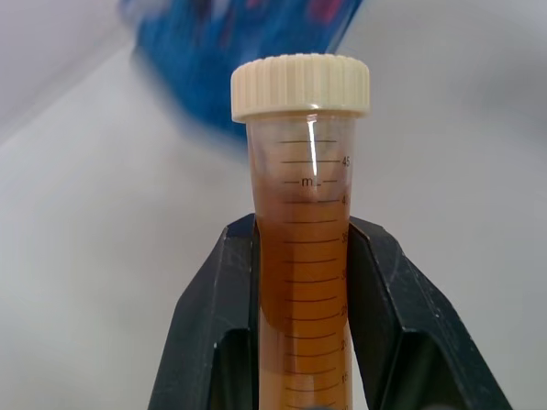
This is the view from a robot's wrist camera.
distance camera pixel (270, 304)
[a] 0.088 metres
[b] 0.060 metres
a

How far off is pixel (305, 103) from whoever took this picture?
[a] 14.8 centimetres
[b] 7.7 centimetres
b

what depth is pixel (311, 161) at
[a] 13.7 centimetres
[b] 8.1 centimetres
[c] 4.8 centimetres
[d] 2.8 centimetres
b

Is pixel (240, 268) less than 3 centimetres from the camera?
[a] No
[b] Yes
a

